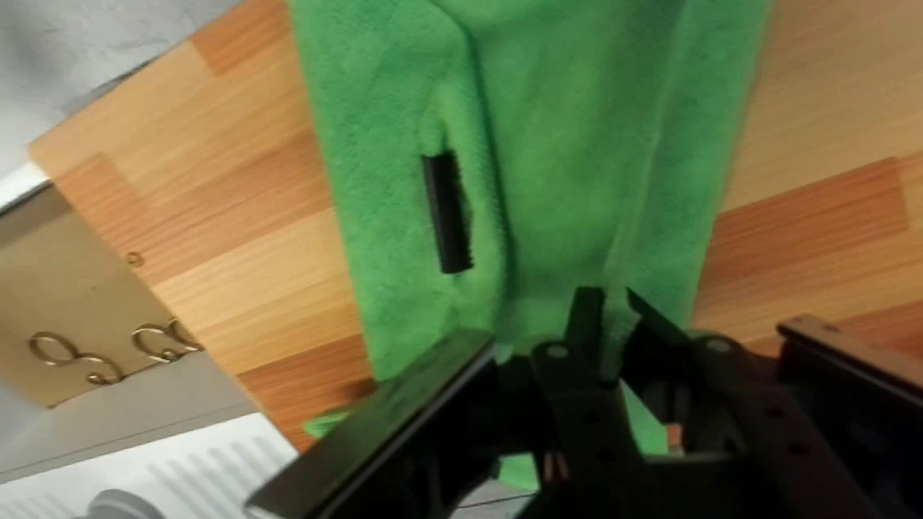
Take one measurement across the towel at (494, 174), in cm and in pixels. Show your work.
Actual size ~ 13.8 cm
Endpoints: (327, 174), (724, 174)
Size in pixels = 724 - 327 = 397 px
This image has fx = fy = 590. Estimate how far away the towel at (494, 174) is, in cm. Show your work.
Distance = focal length * actual size / size in pixels = 590 * 13.8 / 397 = 20.5 cm
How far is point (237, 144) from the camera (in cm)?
24.0
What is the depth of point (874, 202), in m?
0.202
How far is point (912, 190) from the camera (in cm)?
19.8
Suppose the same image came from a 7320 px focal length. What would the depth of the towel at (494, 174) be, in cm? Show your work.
Distance = focal length * actual size / size in pixels = 7320 * 13.8 / 397 = 254.4 cm
